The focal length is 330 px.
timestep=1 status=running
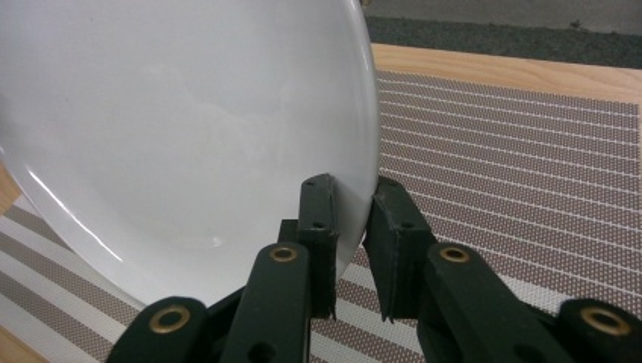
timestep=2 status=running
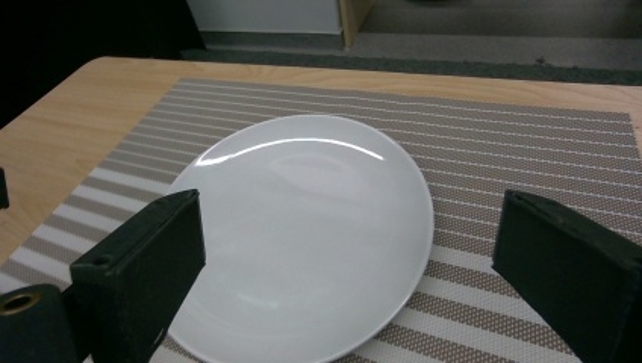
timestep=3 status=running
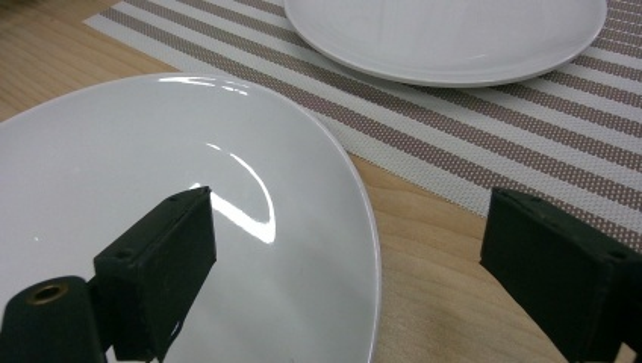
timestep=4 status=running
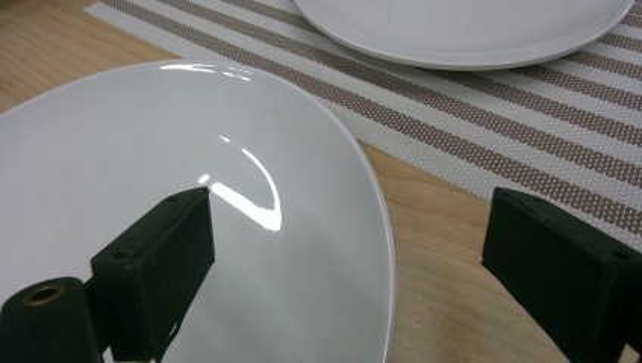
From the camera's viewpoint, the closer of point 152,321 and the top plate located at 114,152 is point 152,321.
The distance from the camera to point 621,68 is 170 mm.
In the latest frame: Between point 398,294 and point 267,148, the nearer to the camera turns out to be point 398,294.
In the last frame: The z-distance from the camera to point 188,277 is 76 mm.
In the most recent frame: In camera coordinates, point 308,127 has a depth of 140 mm.
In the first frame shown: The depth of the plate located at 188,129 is 132 mm.
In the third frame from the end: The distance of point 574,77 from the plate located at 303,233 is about 1301 mm.
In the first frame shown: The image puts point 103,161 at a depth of 162 mm.
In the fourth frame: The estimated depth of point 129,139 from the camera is 161 mm.
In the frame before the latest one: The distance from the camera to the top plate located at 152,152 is 165 mm.
